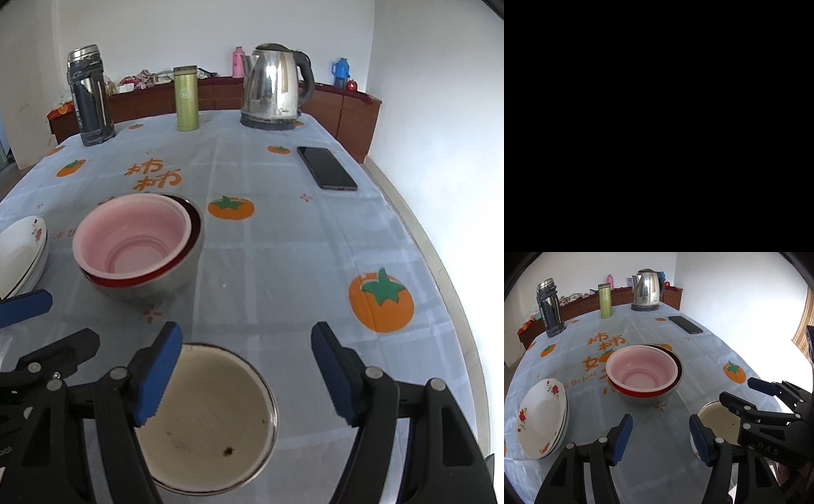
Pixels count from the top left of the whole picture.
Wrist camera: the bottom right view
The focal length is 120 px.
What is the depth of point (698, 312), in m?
1.776
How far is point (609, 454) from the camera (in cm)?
6.4
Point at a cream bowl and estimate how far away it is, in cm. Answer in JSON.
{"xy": [717, 421], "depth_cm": 18.9}
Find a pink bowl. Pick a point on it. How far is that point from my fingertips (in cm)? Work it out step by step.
Where the fingertips would meet: pixel (660, 416), depth: about 13.1 cm
Pink bowl: pixel (642, 370), depth: about 23.9 cm
Forward = object depth - fingertip depth = 23.9 - 13.1 = 10.8 cm
Right of the fingertips: about -3.5 cm
Down from the fingertips: about -6.5 cm
Straight-line distance = sqrt(forward^2 + right^2 + down^2) = sqrt(10.8^2 + (-3.5)^2 + (-6.5)^2) = 13.1 cm
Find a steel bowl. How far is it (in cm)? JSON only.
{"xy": [651, 399], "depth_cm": 16.3}
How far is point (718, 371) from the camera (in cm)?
29.1
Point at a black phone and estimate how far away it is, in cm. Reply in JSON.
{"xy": [685, 324], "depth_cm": 43.4}
